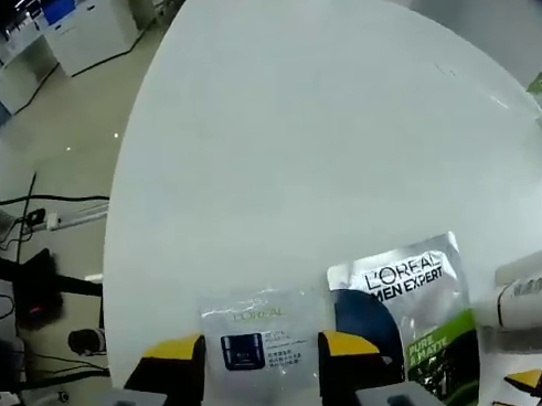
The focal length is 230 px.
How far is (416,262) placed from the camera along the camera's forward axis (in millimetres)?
134

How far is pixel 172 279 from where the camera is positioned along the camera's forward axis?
4.86 inches

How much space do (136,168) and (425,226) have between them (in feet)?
0.729

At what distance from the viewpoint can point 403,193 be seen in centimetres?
15.8

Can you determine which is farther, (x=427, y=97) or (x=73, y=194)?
(x=73, y=194)

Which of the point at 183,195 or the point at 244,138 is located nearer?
the point at 183,195

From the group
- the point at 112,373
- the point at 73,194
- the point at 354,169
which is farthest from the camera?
the point at 73,194

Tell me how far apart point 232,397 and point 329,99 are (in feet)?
0.781

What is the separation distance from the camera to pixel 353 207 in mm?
150

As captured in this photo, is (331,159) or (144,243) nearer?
(144,243)

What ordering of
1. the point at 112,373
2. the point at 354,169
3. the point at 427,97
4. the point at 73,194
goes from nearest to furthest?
the point at 112,373 < the point at 354,169 < the point at 427,97 < the point at 73,194

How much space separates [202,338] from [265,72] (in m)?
0.228

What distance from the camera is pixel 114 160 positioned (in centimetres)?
99.3

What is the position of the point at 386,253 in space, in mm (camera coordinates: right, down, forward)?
(76, 31, 137)

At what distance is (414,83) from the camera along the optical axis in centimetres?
23.4

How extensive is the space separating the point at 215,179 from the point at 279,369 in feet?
0.409

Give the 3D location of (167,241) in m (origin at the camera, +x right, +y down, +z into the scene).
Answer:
(-0.064, 0.023, 0.133)

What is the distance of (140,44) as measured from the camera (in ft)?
5.063

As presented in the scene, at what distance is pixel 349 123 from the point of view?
183 mm

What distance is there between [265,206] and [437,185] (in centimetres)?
15.1

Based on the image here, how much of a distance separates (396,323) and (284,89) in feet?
0.670

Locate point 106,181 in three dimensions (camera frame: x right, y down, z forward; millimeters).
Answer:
(-805, -131, 944)

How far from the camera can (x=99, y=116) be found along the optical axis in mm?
1133
